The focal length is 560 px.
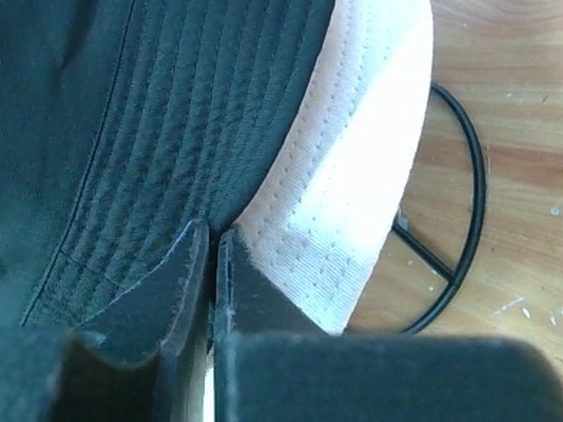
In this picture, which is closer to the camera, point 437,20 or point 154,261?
point 154,261

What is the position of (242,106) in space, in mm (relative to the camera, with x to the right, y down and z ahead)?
(-10, -26, 139)

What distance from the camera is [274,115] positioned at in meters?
0.14

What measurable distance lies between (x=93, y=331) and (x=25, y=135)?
0.285ft

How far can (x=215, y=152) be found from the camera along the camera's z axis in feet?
0.46

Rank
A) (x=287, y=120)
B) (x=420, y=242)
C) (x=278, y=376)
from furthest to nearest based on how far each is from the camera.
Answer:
(x=420, y=242) → (x=287, y=120) → (x=278, y=376)

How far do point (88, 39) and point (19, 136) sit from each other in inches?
1.29

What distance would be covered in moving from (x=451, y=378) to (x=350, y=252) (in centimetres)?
11.1

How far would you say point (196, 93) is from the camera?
0.467ft

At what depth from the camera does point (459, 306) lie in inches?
9.84

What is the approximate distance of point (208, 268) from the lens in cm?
11.3

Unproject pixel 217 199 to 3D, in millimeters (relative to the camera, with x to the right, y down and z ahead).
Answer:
(-16, -3, 139)

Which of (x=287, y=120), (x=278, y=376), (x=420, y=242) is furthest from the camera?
(x=420, y=242)

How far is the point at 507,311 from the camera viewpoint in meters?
0.23

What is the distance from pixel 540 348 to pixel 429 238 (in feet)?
0.23

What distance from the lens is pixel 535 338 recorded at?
0.22 metres

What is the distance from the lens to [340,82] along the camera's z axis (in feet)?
0.47

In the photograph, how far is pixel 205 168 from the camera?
14.1 cm

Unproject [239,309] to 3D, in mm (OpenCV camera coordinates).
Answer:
(-7, 15, 89)

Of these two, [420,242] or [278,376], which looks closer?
[278,376]

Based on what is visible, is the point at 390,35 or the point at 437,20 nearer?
the point at 390,35

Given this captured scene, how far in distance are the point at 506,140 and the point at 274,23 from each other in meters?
0.14

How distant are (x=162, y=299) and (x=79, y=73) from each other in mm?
83
